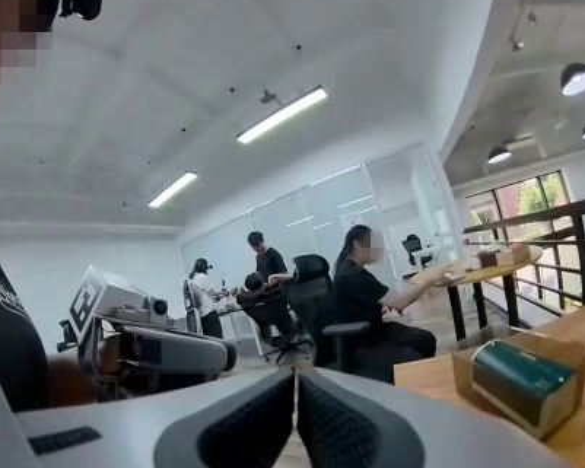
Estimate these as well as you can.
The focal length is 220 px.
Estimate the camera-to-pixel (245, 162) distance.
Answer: 4.68m
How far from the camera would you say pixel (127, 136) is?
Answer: 3.34m
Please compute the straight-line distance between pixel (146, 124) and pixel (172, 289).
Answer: 3.75m
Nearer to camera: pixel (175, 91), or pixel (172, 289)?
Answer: pixel (175, 91)
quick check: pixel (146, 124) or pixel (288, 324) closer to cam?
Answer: pixel (288, 324)
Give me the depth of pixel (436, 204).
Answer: 3.23m
